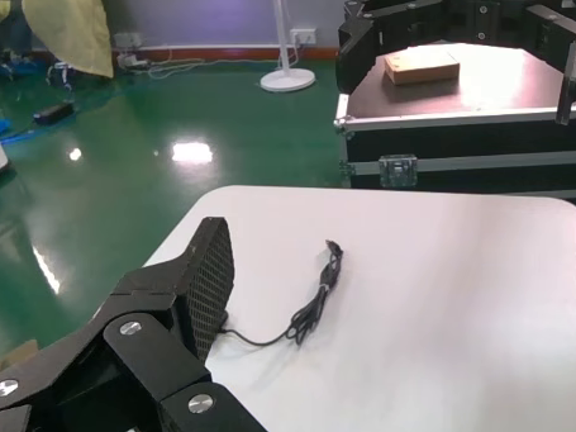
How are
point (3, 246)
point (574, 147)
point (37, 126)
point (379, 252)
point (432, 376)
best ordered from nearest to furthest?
point (432, 376) → point (379, 252) → point (574, 147) → point (3, 246) → point (37, 126)

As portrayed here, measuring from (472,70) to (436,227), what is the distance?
134.5cm

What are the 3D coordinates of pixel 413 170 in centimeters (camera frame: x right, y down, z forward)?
(39.7, -14.4, 169.8)

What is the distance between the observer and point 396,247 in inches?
28.16

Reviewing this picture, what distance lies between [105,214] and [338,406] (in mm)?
1922

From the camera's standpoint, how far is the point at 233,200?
34.07 inches

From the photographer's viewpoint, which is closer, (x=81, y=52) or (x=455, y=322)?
(x=455, y=322)

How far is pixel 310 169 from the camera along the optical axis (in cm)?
249.2

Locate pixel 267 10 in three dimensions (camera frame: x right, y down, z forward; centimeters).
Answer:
(-11.8, -129.3, 349.4)

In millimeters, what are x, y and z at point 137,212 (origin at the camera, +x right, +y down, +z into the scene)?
(-581, -17, 2283)

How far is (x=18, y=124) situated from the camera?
3071 millimetres

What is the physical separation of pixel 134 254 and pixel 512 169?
1.337 meters

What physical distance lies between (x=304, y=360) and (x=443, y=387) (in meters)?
0.146

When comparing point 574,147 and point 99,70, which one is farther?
point 99,70

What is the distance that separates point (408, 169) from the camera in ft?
5.550

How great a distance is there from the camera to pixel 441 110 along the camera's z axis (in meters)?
1.634

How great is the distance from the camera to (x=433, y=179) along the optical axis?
5.654 ft

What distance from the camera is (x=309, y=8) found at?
332.6 centimetres

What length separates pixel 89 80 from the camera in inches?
139.92

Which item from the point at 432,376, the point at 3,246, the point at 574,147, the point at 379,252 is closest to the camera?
the point at 432,376

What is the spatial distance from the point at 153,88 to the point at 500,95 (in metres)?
2.269

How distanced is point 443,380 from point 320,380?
12.2cm
